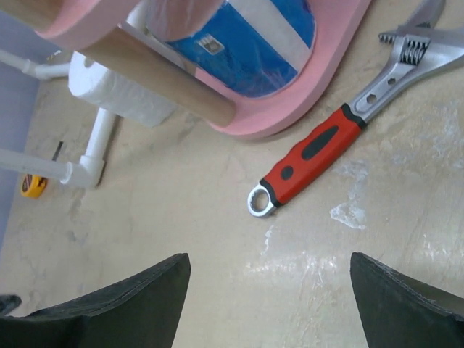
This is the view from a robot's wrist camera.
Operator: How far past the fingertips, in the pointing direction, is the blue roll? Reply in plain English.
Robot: 0.161 m.
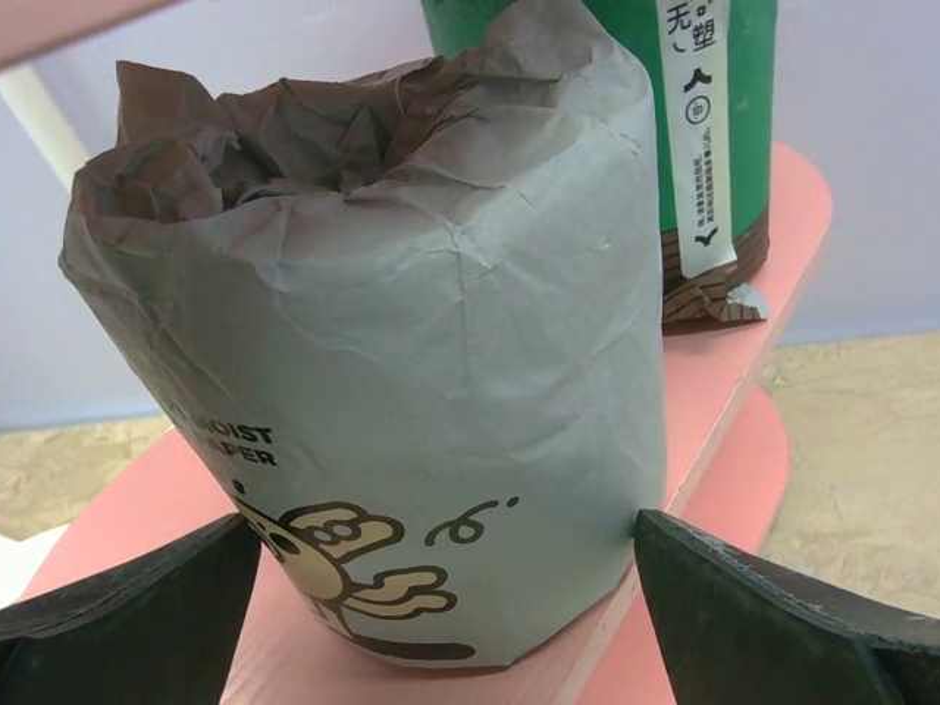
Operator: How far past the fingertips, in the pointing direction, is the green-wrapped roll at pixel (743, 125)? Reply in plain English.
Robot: 0.120 m.
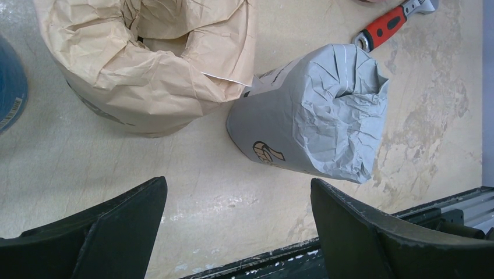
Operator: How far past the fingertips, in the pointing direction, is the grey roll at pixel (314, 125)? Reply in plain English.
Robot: 0.043 m.
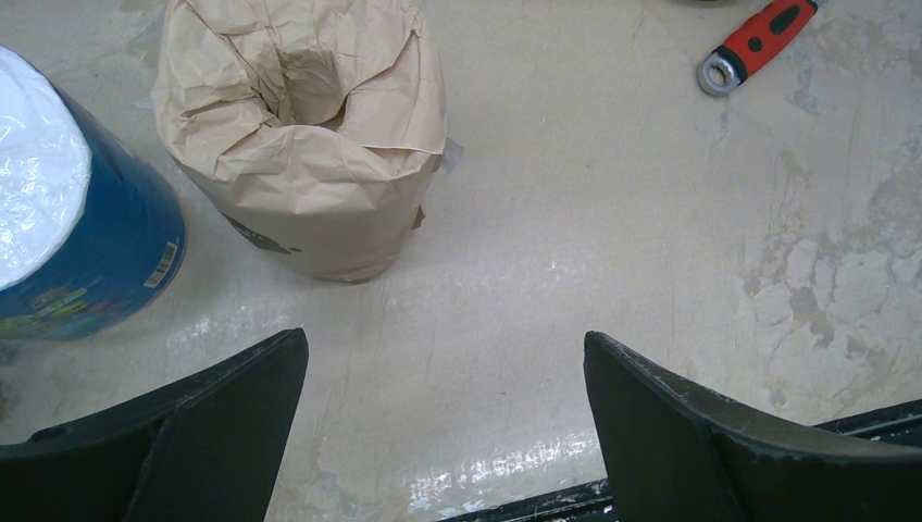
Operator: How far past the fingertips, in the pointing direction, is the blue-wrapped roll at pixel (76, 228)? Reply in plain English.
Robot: 0.039 m.
